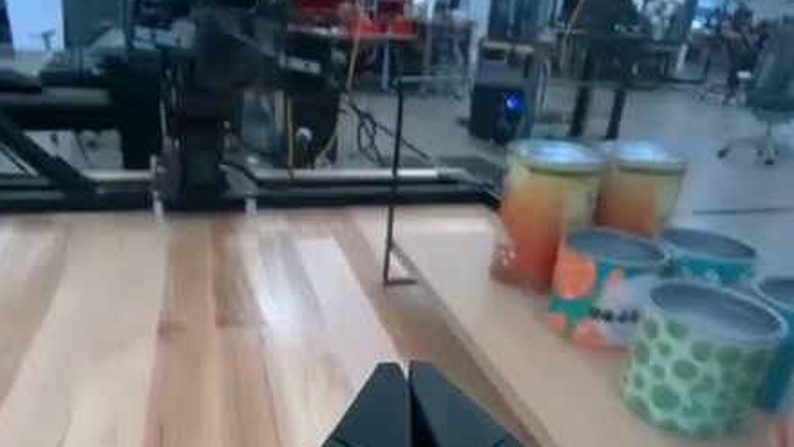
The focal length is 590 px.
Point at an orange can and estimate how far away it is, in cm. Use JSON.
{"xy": [550, 189], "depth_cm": 40.6}
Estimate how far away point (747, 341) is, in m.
0.271
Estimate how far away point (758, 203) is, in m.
3.525
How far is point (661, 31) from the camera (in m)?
4.327
